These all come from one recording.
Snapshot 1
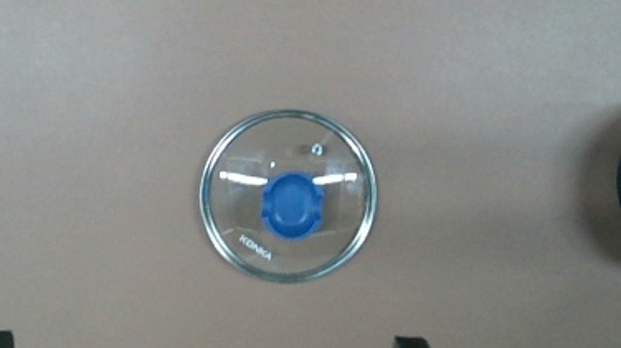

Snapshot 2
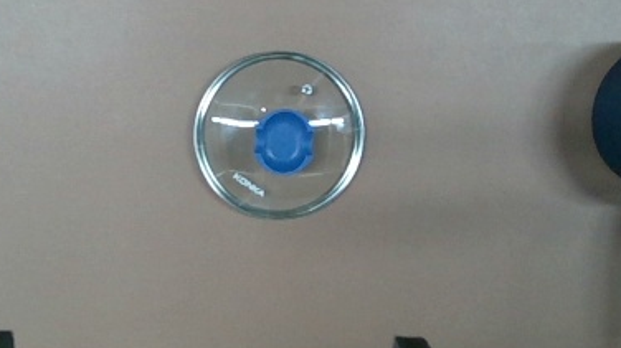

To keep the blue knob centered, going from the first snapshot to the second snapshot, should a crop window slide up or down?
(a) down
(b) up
b

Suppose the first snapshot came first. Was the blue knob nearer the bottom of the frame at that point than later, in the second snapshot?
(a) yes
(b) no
a

